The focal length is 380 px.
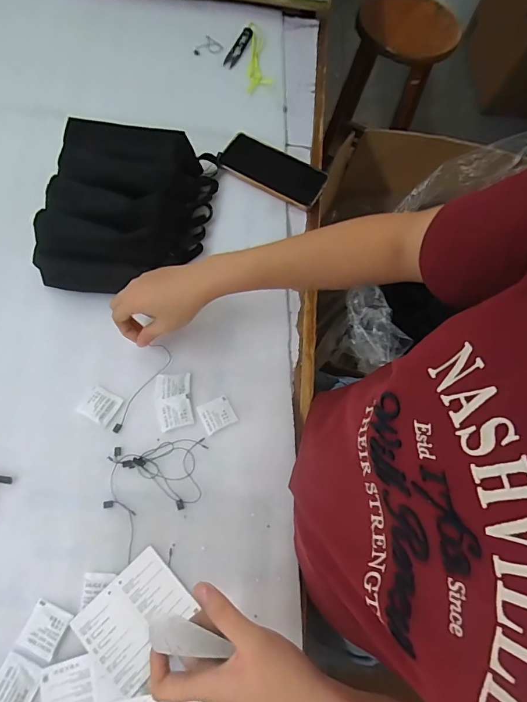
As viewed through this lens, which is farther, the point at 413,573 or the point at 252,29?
the point at 252,29

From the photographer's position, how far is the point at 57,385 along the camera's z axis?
457 mm

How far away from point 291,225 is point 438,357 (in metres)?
0.43

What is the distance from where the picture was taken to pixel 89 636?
36.1cm

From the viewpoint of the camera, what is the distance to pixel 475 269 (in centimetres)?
28.0

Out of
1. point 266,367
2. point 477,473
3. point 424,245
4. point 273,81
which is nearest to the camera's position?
point 477,473

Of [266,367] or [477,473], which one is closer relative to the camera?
[477,473]

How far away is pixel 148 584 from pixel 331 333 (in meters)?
0.55

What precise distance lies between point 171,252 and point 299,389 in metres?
0.25

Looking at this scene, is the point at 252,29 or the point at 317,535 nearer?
the point at 317,535

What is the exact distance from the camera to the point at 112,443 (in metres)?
0.44

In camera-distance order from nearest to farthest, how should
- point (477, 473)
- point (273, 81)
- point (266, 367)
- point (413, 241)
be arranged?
point (477, 473) < point (413, 241) < point (266, 367) < point (273, 81)

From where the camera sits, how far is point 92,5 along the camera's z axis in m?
0.66

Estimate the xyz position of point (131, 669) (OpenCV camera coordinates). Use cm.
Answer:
(-12.7, 30.6, 35.4)

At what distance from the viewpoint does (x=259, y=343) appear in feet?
1.66

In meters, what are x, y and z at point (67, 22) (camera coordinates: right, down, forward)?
(-0.326, -0.544, 0.642)

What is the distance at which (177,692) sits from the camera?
26.3 cm

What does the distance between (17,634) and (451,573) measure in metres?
0.41

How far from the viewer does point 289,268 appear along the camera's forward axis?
412 mm

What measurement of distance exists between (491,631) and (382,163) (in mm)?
1018

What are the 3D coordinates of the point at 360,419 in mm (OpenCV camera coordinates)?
(75, 54, 299)

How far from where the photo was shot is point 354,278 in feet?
1.35

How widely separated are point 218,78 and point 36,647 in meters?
0.86
